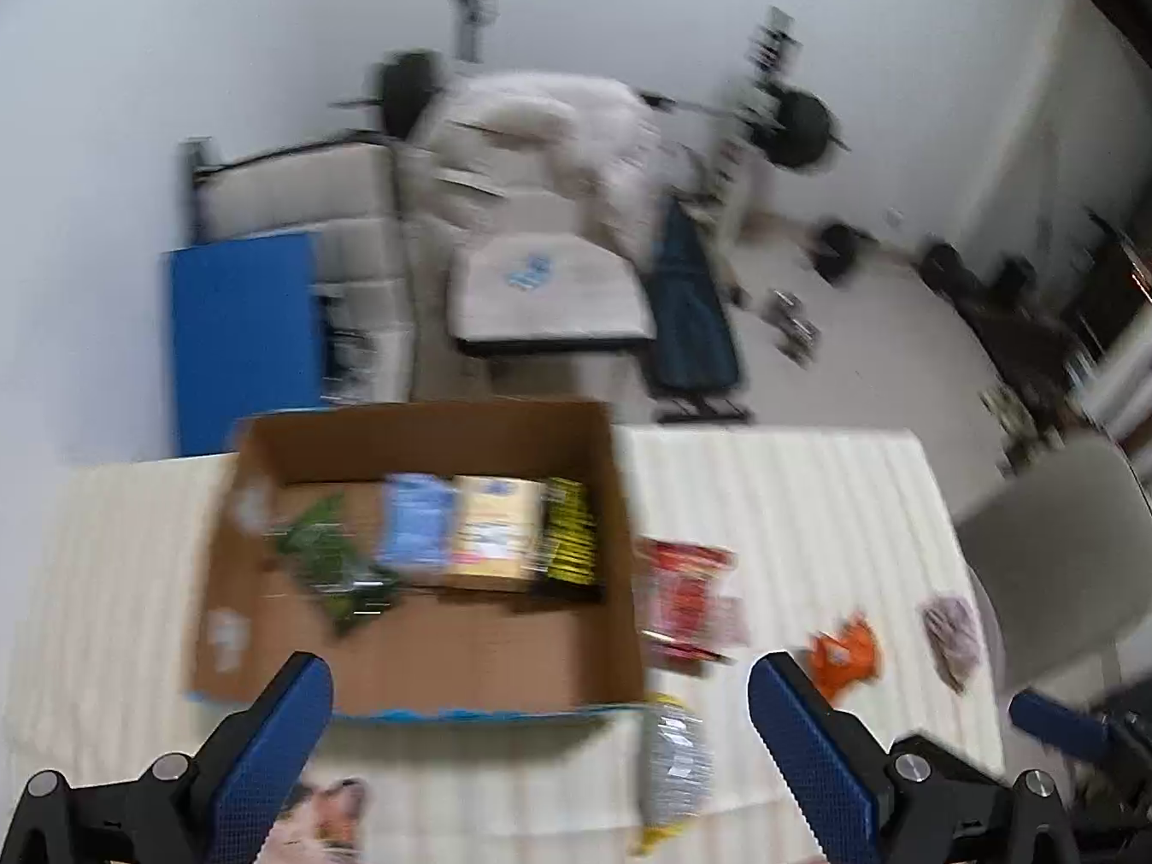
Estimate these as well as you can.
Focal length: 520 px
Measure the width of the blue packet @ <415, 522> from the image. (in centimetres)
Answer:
6
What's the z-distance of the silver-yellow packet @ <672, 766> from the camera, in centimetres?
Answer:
38
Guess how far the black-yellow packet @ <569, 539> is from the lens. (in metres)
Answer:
0.44
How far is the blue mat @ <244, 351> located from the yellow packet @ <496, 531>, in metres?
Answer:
0.66
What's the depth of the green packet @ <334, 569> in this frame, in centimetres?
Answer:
41
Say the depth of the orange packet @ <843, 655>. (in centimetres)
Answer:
41
